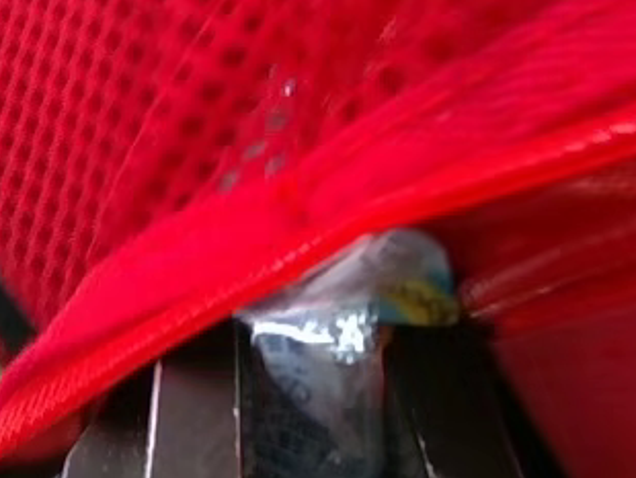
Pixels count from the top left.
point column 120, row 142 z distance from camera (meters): 0.136
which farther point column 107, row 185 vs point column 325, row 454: point column 107, row 185
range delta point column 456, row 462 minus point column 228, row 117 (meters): -0.048
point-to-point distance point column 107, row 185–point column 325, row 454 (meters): 0.076
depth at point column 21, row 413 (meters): 0.077
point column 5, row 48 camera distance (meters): 0.163
